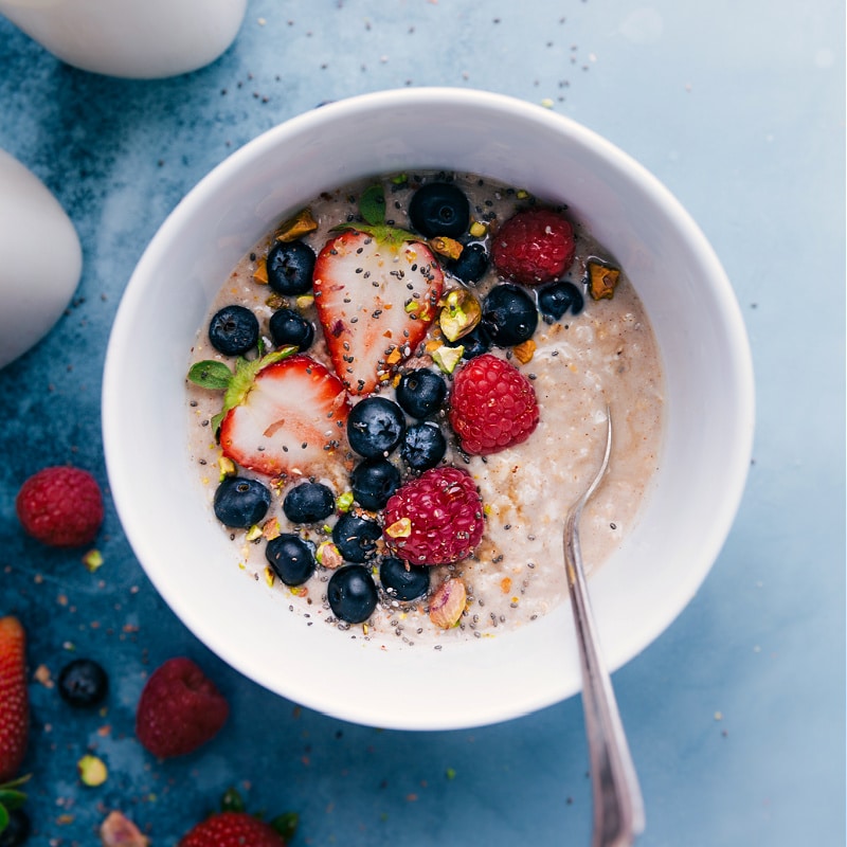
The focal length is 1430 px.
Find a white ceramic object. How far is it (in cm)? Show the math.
Position in the image: (505, 158)
Edge pixels: (124, 512), (733, 301)
Apparent span = sqrt((733 - 124)^2 + (512 - 301)^2) = 645 px
Physical span ≈ 14.8 cm
Distance = focal length * physical span / apparent span = 1430 * 14.8 / 645 = 32.8 cm
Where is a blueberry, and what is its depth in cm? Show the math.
Position in the image: (375, 427)
Edge pixels: (359, 454), (390, 400)
Apparent span = sqrt((390 - 359)^2 + (454 - 400)^2) = 62 px
Physical span ≈ 1.5 cm
Distance = focal length * physical span / apparent span = 1430 * 1.5 / 62 = 34.6 cm
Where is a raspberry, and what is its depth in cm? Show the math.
Position in the image: (491, 406)
Edge pixels: (489, 353), (493, 452)
Apparent span = sqrt((493 - 489)^2 + (452 - 353)^2) = 99 px
Physical span ≈ 2.4 cm
Distance = focal length * physical span / apparent span = 1430 * 2.4 / 99 = 34.7 cm
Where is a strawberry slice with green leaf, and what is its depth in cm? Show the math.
Position in the image: (375, 295)
Edge pixels: (366, 393), (381, 187)
Apparent span = sqrt((381 - 366)^2 + (393 - 187)^2) = 207 px
Physical span ≈ 5.0 cm
Distance = focal length * physical span / apparent span = 1430 * 5.0 / 207 = 34.5 cm
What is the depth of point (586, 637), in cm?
32.4
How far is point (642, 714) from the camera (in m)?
0.385
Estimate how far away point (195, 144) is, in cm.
37.6
